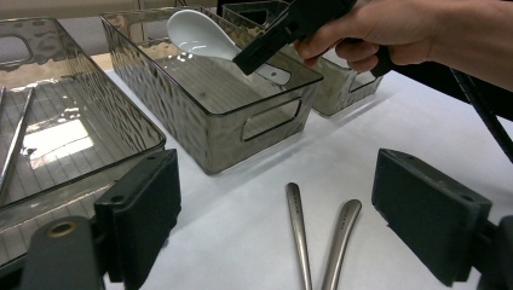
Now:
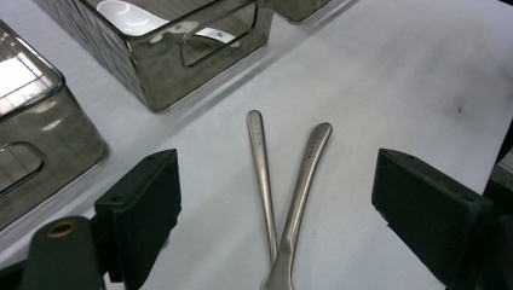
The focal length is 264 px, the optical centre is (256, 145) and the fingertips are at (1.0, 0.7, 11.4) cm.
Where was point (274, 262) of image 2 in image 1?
out of view
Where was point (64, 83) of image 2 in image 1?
[164, 142]
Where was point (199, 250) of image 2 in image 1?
out of view
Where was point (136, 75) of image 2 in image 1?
[205, 141]
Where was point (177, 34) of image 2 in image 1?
[243, 116]
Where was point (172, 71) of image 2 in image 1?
[232, 142]
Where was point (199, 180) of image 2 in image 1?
[243, 237]
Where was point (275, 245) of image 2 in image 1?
out of view
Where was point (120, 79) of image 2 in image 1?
[184, 145]
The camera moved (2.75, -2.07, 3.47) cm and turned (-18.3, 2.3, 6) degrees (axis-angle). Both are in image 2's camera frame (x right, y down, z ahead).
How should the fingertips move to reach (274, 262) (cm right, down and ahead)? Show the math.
Same point in image 1: out of view, so can't triangulate
Depth by eye: about 17.2 cm
Right of the camera = (x - centre x) * depth / focal length = (274 - 256) * 17.2 / 264 = 1.2 cm
Down from the camera = (y - centre y) * depth / focal length = (262 - 145) * 17.2 / 264 = 7.6 cm
Offset = (right, down, depth) - fingertips = (1.2, 7.6, 17.2) - (1.0, 0.7, 11.4) = (0.2, 6.9, 5.8) cm
Between the fingers? no
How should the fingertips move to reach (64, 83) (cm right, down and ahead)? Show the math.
Same point in image 1: (164, 142)
Lens distortion: small
Without the rotation = (164, 142) rotated by (18.3, -2.3, -6) degrees = (142, 65)
Disparity in x = 142 - 64 = 78 px
Pixels from centre = 142 - 256 = -114 px
Depth = (focal length * move right - pixels from centre * move ahead) / disparity = (264 * 2.75 - (-114) * 3.47) / 78 = (726 - (-395.58)) / 78 = 1121.58 / 78 = 14.4 cm
Right of the camera = (x - centre x) * depth / focal length = (64 - 256) * 14.4 / 264 = -10.5 cm
Down from the camera = (y - centre y) * depth / focal length = (83 - 145) * 14.4 / 264 = -3.4 cm
Offset = (right, down, depth) - fingertips = (-10.5, -3.4, 14.4) - (1.0, 0.7, 11.4) = (-11.5, -4.1, 3.0) cm
Between the fingers? no
